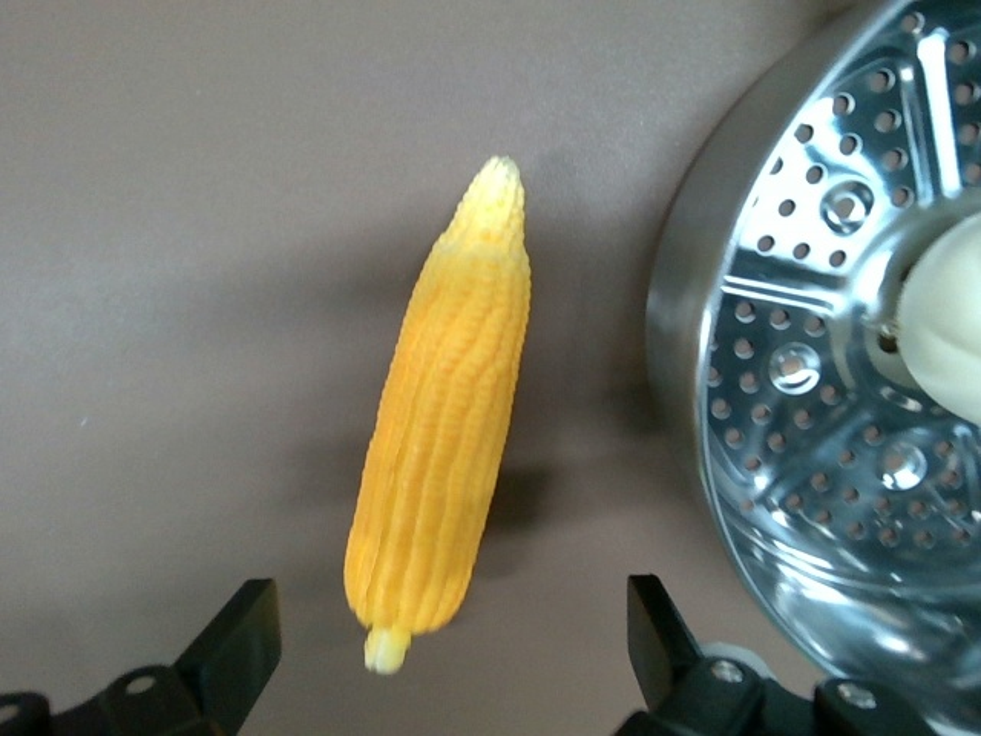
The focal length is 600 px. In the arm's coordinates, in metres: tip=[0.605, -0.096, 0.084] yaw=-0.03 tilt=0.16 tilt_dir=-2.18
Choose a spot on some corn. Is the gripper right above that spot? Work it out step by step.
Corn: pixel (448, 394)
Spot straight below the gripper: (474, 503)
Error right in the image ≈ -0.007 m
Error up in the image ≈ 0.042 m
Image right, in the arm's axes = (cos(yaw), sin(yaw)) = (cos(-0.03), sin(-0.03)) = (1.000, -0.030)
Image up, in the arm's axes = (-sin(yaw), cos(yaw)) = (0.030, 1.000)
Move = error right × image right + error up × image up = -0.007 × (1.000, -0.030) + 0.042 × (0.030, 1.000) = (-0.006, 0.042) m
Target = tip + move = (0.605, -0.096) + (-0.006, 0.042) = (0.599, -0.054) m
Length of the move = √((-0.006)² + 0.042²) = 0.042 m
Lined up (within 0.02 m)? 0.042 ≥ 0.02, so no
